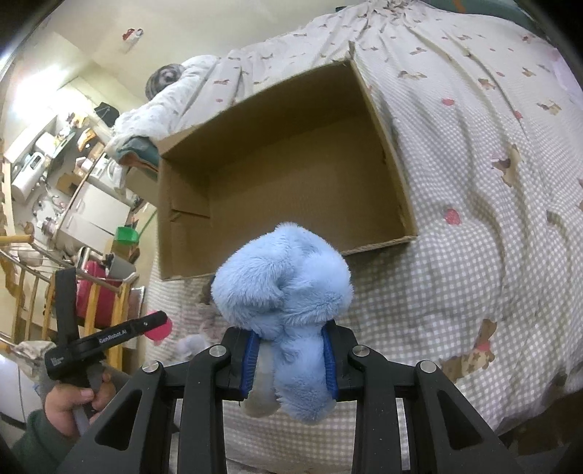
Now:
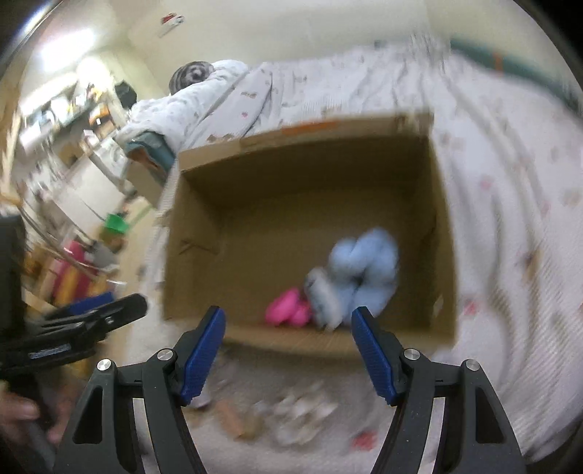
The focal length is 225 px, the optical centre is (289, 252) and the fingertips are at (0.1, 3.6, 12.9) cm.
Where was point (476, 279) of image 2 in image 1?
[451, 189]
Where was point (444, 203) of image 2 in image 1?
[379, 123]
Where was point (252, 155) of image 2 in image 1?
[212, 124]
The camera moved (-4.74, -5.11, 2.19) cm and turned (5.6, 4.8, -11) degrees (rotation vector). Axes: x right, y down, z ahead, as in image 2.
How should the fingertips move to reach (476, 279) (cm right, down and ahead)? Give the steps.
Same point in image 1: (451, 189)
Lens distortion: too large to triangulate
Estimated depth ≈ 20.2 cm
Right of the camera ≈ 22.7 cm
Down from the camera ≈ 3.2 cm
Offset = (right, down, depth) - fingertips = (22.7, 3.2, 20.2) - (0.1, 3.6, 12.9) = (22.6, -0.4, 7.3) cm
Between the fingers? no
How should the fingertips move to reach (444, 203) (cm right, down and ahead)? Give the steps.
Same point in image 1: (379, 123)
Lens distortion: too large to triangulate
Estimated depth ≈ 14.7 cm
Right of the camera ≈ 12.5 cm
Down from the camera ≈ -4.0 cm
Offset = (right, down, depth) - fingertips = (12.5, -4.0, 14.7) - (0.1, 3.6, 12.9) = (12.4, -7.6, 1.8) cm
Between the fingers? no
